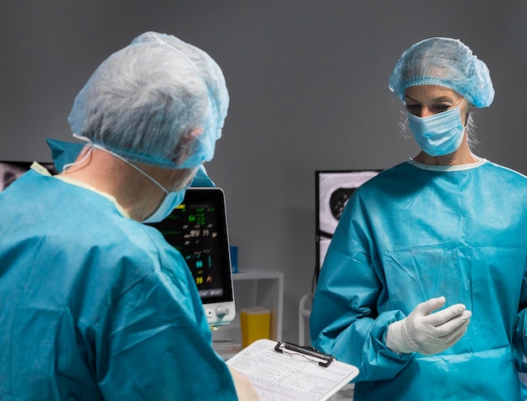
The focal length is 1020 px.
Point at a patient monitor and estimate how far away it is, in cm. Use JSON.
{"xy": [204, 248], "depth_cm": 232.3}
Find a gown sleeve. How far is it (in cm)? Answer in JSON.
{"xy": [353, 302], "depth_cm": 231.1}
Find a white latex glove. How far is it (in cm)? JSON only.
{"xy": [428, 328], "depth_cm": 209.4}
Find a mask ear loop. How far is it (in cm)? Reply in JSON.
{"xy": [113, 154], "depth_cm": 163.8}
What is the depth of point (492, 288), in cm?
228.0
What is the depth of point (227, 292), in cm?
234.1
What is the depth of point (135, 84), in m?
1.607
